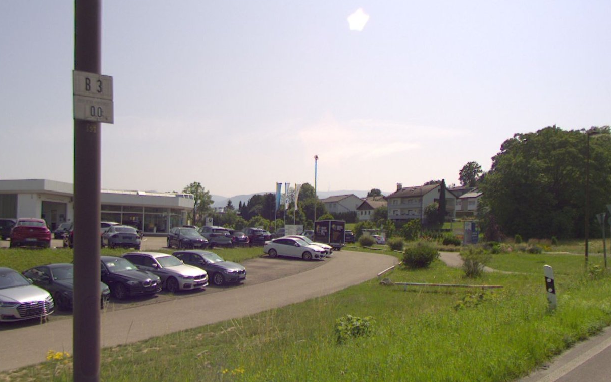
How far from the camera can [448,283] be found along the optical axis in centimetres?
2044

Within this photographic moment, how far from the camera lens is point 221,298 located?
1907cm

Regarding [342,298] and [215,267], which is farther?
[215,267]

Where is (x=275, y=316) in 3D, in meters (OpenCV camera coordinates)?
(-0.96, 3.78, 15.39)

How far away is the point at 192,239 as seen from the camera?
1241 inches

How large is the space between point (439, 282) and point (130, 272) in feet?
44.1

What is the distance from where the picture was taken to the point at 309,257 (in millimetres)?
34759

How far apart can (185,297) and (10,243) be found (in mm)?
10002

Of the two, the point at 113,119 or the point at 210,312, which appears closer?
the point at 113,119

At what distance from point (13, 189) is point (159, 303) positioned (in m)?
37.9

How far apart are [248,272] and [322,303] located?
9791mm

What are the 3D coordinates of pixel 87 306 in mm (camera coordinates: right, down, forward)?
(-7827, 3990, 16898)

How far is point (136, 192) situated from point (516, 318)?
168ft

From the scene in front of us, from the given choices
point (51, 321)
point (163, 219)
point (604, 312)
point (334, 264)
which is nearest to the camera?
point (604, 312)

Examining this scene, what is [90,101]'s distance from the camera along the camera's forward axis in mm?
2575

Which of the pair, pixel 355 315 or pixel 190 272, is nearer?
pixel 355 315

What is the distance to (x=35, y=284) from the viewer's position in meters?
15.4

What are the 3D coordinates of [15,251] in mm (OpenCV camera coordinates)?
(-13188, 2614, 21068)

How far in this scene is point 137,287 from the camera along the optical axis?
18397mm

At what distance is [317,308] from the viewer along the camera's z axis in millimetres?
16691

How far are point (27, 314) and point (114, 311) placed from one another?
9.75ft

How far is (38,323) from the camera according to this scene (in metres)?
14.2

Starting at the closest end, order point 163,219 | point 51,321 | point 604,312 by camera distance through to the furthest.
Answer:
point 604,312, point 51,321, point 163,219
